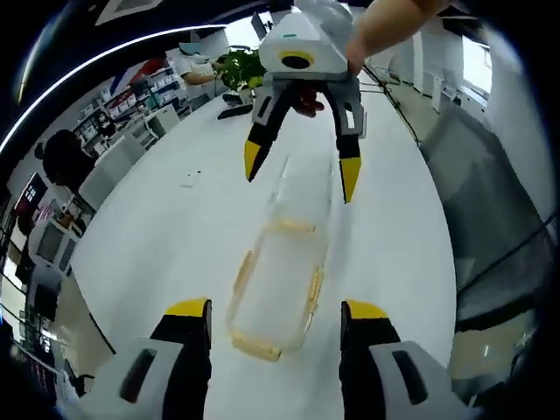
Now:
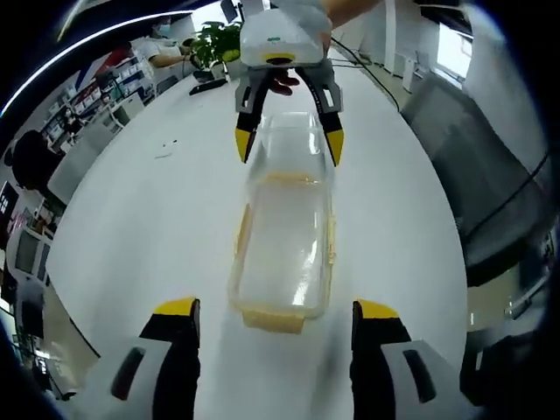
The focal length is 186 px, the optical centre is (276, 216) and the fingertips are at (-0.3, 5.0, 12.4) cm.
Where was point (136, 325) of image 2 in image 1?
[149, 327]
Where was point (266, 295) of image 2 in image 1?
[255, 328]
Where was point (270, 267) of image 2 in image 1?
[262, 307]
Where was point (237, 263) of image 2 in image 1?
[236, 299]
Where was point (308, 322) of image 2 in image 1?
[286, 354]
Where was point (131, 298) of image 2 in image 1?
[147, 304]
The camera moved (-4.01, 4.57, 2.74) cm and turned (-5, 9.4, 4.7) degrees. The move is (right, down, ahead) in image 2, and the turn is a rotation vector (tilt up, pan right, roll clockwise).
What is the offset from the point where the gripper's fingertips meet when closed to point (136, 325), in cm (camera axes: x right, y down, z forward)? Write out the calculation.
In image 1: (149, 327)
Lens distortion: large, but it mostly cancels out here
Corrected for the turn = (149, 327) rotated by (5, -9.4, -4.7) degrees = (117, 331)
Disparity in x = 117 - 136 = -19 px
Pixels from centre = 117 - 276 = -159 px
Depth = (focal length * move right - pixels from centre * move ahead) / disparity = (186 * (-4.01) - (-159) * 2.74) / (-19) = (-745.86 - (-435.66)) / (-19) = -310.2 / (-19) = 16.3 cm
Right of the camera ≈ -19.0 cm
Down from the camera ≈ 14.8 cm
Offset = (right, down, depth) - fingertips = (-19.0, 14.8, 16.3) - (-0.3, 5.0, 12.4) = (-18.7, 9.8, 3.9) cm
If I closed now, would that point be between the fingertips? no
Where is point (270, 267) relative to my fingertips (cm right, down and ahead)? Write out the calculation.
In image 1: (262, 307)
Lens distortion: small
Corrected for the turn = (262, 307) rotated by (5, -9.4, -4.7) degrees = (239, 291)
Disparity in x = 239 - 270 = -31 px
Pixels from centre = 239 - 276 = -37 px
Depth = (focal length * move right - pixels from centre * move ahead) / disparity = (186 * (-4.01) - (-37) * 2.74) / (-31) = (-745.86 - (-101.38)) / (-31) = -644.48 / (-31) = 20.8 cm
Right of the camera = (x - centre x) * depth / focal length = (270 - 276) * 20.8 / 186 = -0.7 cm
Down from the camera = (y - centre y) * depth / focal length = (267 - 216) * 20.8 / 186 = 5.7 cm
Offset = (right, down, depth) - fingertips = (-0.7, 5.7, 20.8) - (-0.3, 5.0, 12.4) = (-0.4, 0.7, 8.4) cm
If I closed now, would that point be between the fingertips? no
